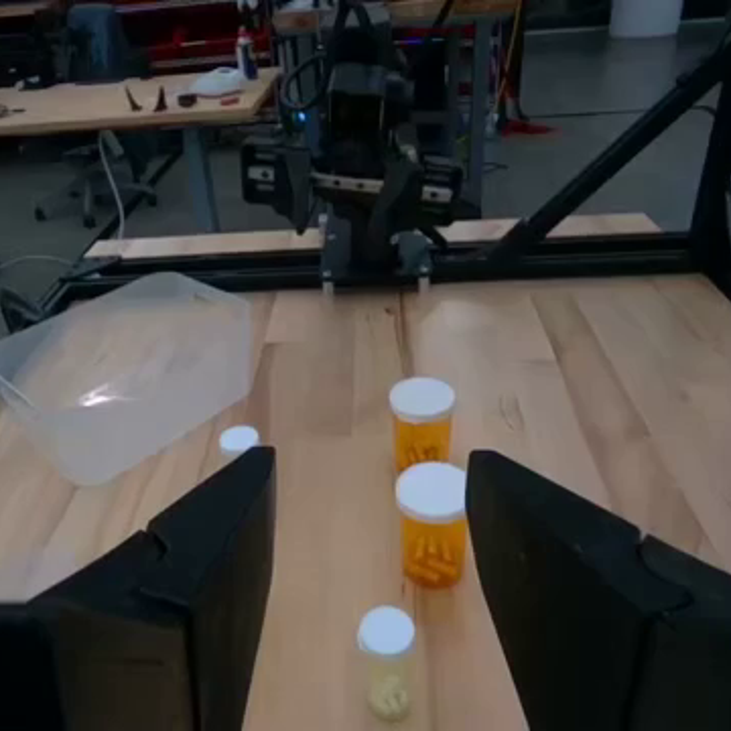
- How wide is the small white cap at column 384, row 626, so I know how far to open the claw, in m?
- 0.03 m wide.
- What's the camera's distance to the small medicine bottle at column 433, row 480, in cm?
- The small medicine bottle at column 433, row 480 sits about 38 cm away.
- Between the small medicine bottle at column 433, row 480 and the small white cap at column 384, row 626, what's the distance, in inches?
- Best guess: 4 in.
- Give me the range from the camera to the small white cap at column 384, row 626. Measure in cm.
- 31 cm or so.
